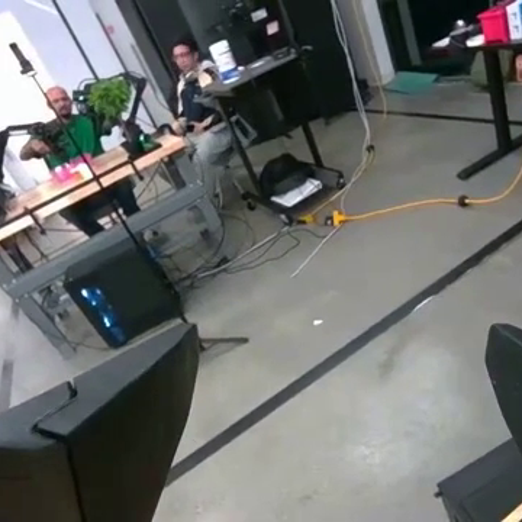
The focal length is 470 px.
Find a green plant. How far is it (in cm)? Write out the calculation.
Position in the image: (110, 93)
Opposite edges: (89, 100), (129, 100)
Span in the image = 129 - 89 = 40 px
Actual span ≈ 20.1 cm
Distance from the camera = focal length * actual span / span in the image = 470 * 20.1 / 40 = 236.2 cm
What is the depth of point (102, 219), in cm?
264.2
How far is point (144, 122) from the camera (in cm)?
291.5
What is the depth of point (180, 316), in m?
2.660
